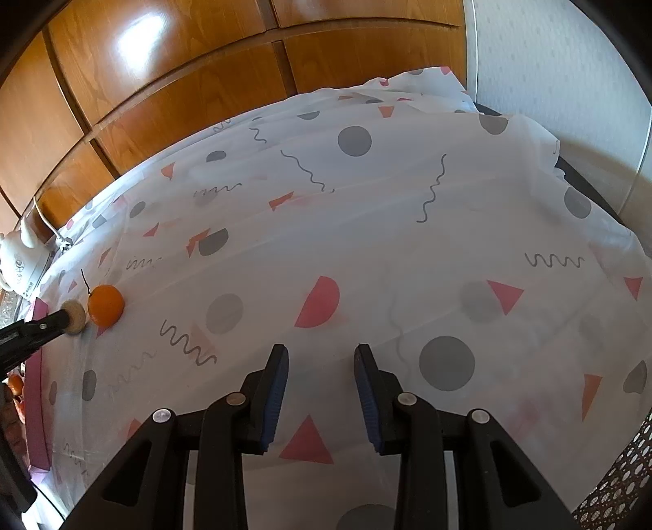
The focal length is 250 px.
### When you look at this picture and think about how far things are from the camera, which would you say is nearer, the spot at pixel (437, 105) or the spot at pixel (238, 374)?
Comparing how far the spot at pixel (437, 105) and the spot at pixel (238, 374) are from the camera, the nearer is the spot at pixel (238, 374).

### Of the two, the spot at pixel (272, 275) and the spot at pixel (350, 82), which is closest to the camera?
In the comparison between the spot at pixel (272, 275) and the spot at pixel (350, 82), the closer to the camera is the spot at pixel (272, 275).

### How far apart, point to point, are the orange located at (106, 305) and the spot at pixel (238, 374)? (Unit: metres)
The distance separating the orange located at (106, 305) and the spot at pixel (238, 374) is roughly 0.151 meters.

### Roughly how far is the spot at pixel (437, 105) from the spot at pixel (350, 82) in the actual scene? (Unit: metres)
The direct distance between the spot at pixel (437, 105) and the spot at pixel (350, 82) works out to 0.172 meters.

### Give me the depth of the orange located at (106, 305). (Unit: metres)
From where the picture was taken, the orange located at (106, 305) is about 0.163 meters away.

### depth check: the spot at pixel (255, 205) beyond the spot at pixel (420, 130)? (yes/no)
yes

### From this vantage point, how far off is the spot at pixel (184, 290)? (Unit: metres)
The camera is separated from the spot at pixel (184, 290) by 0.178 meters.

